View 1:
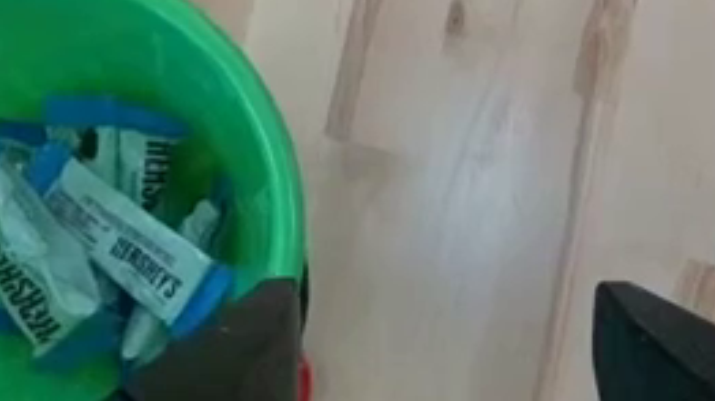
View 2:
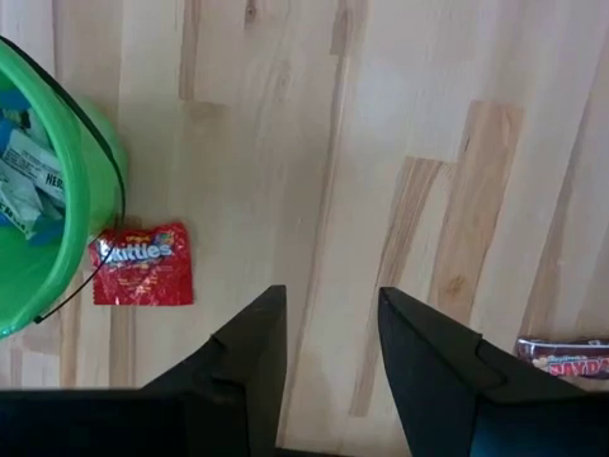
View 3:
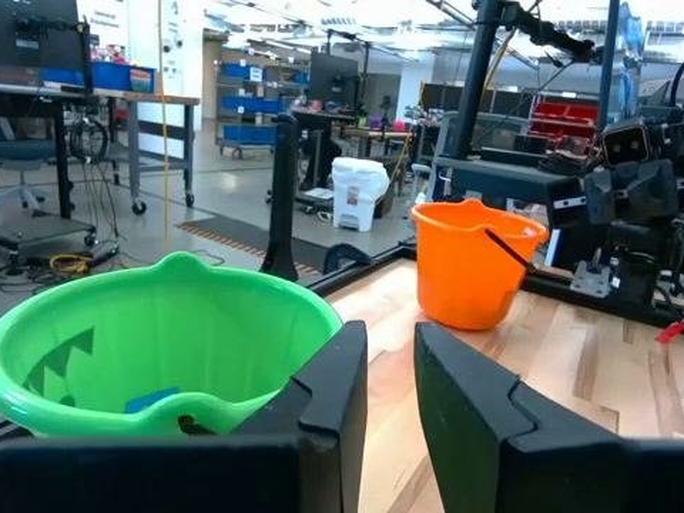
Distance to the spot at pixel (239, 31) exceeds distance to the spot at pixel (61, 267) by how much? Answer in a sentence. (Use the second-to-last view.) The camera's distance to the spot at pixel (239, 31) is greater than its distance to the spot at pixel (61, 267) by 0.10 m.
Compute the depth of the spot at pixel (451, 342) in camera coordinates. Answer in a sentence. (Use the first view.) Along the camera's viewing axis, the spot at pixel (451, 342) is 0.40 m out.
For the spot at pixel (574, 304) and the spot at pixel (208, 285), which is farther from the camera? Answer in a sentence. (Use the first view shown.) Comparing the spot at pixel (208, 285) and the spot at pixel (574, 304), the more distant object is the spot at pixel (574, 304).
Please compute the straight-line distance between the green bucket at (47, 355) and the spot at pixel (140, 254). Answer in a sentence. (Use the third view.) Taking depth into account, the green bucket at (47, 355) and the spot at pixel (140, 254) are 3.15 m apart.
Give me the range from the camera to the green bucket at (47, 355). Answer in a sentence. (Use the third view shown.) The camera sees the green bucket at (47, 355) at a depth of 0.24 m.
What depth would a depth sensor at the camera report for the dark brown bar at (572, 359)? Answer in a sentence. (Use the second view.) The z-distance from the camera to the dark brown bar at (572, 359) is 0.34 m.
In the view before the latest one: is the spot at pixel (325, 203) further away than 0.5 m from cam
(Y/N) N
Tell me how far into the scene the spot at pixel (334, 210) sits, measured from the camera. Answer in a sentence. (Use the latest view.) Looking through the camera, the spot at pixel (334, 210) is about 4.66 m away.
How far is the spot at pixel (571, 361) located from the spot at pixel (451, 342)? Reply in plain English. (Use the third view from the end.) Straight-line distance, the spot at pixel (571, 361) to the spot at pixel (451, 342): 0.06 m.
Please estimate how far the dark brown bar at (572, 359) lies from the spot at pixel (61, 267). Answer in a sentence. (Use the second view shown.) Measured in 3D, the distance from the dark brown bar at (572, 359) to the spot at pixel (61, 267) is 0.38 m.
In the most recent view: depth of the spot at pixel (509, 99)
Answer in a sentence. From where the picture was taken, the spot at pixel (509, 99) is about 4.24 m away.
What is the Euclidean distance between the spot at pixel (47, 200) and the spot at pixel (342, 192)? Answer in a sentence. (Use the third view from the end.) Measured in 3D, the distance from the spot at pixel (47, 200) to the spot at pixel (342, 192) is 0.13 m.
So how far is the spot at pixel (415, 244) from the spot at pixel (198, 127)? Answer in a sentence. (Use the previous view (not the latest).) distance from the spot at pixel (415, 244) to the spot at pixel (198, 127) is roughly 0.19 m
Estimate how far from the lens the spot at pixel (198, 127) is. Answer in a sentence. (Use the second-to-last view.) Judging by eye, the spot at pixel (198, 127) is 0.31 m from the camera.
